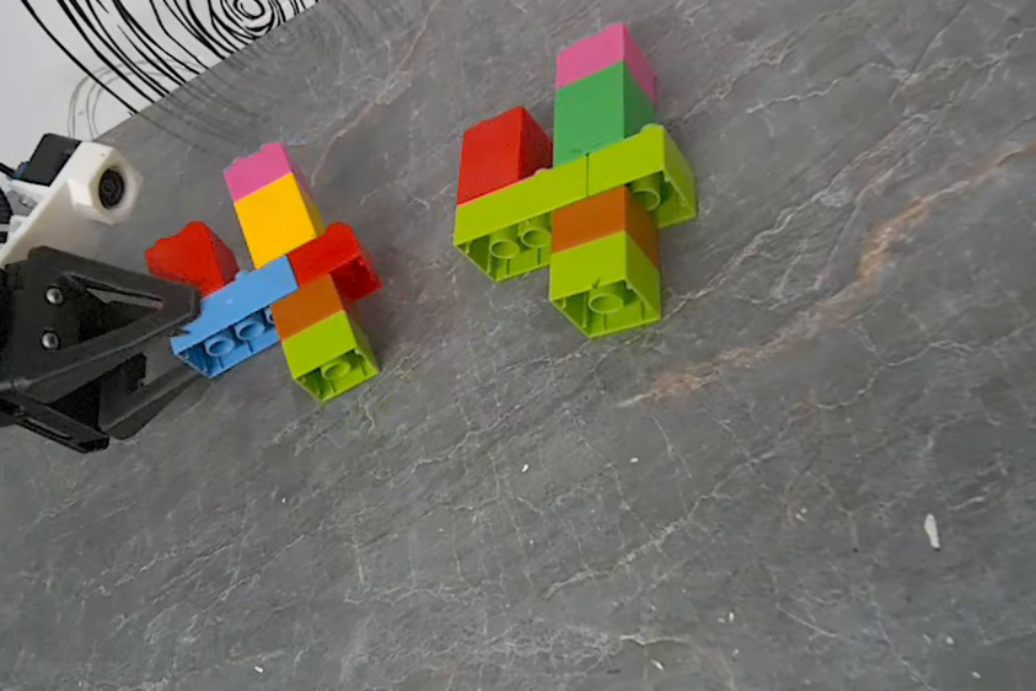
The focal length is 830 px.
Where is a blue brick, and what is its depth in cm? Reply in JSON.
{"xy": [236, 331], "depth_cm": 40.7}
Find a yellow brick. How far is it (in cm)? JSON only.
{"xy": [277, 208], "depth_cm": 41.7}
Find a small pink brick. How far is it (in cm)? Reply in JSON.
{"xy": [604, 49], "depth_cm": 33.7}
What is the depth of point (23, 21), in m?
0.621
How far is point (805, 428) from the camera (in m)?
0.265
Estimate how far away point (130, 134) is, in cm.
65.9
